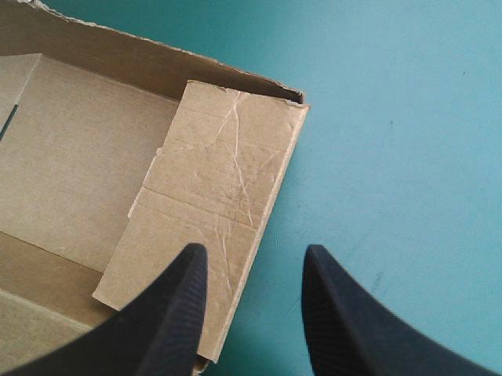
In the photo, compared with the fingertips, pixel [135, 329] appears lower.
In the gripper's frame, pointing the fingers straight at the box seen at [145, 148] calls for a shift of 10.4 cm to the left and 4.1 cm down.
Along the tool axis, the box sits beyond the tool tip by 25.7 cm.
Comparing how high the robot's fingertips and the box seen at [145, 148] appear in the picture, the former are lower.
